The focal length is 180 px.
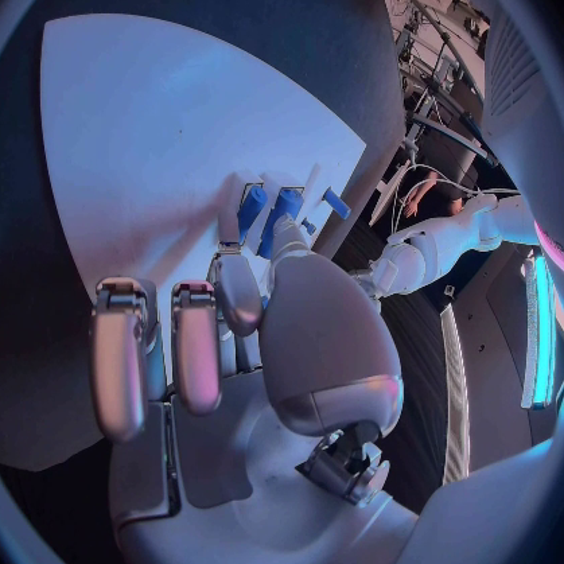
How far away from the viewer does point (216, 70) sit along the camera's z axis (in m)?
0.063

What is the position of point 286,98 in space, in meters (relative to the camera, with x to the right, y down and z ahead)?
(0.006, -0.109, 0.107)

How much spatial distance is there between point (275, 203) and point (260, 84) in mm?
80

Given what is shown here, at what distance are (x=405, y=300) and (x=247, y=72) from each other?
2.554m

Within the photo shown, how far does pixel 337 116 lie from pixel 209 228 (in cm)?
17.3

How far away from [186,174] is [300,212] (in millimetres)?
167

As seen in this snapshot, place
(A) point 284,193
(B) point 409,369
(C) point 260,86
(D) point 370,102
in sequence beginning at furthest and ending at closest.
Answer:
(B) point 409,369, (D) point 370,102, (A) point 284,193, (C) point 260,86

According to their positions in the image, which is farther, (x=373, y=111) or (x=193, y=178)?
(x=373, y=111)

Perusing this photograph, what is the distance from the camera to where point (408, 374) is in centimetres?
139.1

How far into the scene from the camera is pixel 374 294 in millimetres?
397

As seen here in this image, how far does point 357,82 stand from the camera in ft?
0.495

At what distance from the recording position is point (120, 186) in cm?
6.2

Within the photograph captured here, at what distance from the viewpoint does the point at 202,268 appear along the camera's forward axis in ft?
0.522

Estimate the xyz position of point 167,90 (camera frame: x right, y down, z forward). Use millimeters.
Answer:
(-52, -71, 53)

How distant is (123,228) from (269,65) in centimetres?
12.2

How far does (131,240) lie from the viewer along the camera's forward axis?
0.275ft

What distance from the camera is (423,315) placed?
84.09 inches

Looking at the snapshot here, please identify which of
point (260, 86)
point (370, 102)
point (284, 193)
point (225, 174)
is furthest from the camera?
point (370, 102)

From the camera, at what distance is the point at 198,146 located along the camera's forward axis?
8.4 centimetres

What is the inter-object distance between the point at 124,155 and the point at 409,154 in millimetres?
1629

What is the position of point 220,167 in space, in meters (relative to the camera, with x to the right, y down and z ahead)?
(-0.041, -0.061, 0.106)

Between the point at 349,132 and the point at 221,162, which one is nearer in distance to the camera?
the point at 221,162

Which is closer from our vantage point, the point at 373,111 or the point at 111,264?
the point at 111,264
